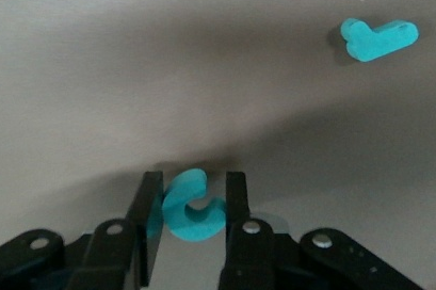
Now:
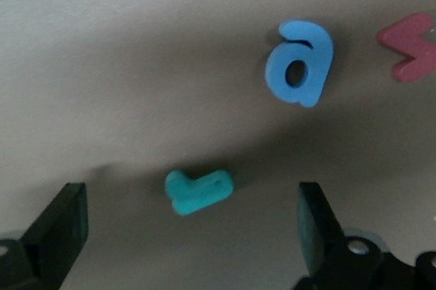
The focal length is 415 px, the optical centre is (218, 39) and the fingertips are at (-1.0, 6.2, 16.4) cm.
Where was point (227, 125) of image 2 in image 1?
out of view
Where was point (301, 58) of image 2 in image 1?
out of view
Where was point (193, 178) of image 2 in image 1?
[373, 26]
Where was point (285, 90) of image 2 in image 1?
out of view
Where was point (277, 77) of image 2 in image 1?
out of view
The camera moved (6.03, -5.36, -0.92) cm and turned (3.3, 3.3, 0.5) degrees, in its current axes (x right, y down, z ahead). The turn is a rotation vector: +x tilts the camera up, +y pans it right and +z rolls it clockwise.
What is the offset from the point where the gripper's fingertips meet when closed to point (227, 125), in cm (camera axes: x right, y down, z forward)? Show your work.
In image 1: out of view, so can't triangulate
Estimated depth ≈ 17.1 cm
Right of the camera = (x - centre x) · depth / focal length = (227 - 218) · 17.1 / 415 = 0.4 cm
Down from the camera = (y - centre y) · depth / focal length = (125 - 39) · 17.1 / 415 = 3.5 cm
From the fingertips = (right, down, depth) - fingertips = (0.4, 3.5, 17.1) - (-1.0, 6.2, 16.4) = (1.4, -2.7, 0.7) cm
Between the fingers? no
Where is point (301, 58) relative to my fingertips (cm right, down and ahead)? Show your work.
In image 1: out of view, so can't triangulate
Estimated depth ≈ 16.3 cm
Right of the camera = (x - centre x) · depth / focal length = (301 - 218) · 16.3 / 415 = 3.3 cm
Down from the camera = (y - centre y) · depth / focal length = (58 - 39) · 16.3 / 415 = 0.7 cm
From the fingertips = (right, down, depth) - fingertips = (3.3, 0.7, 16.3) - (-1.0, 6.2, 16.4) = (4.3, -5.5, -0.1) cm
Between the fingers? no
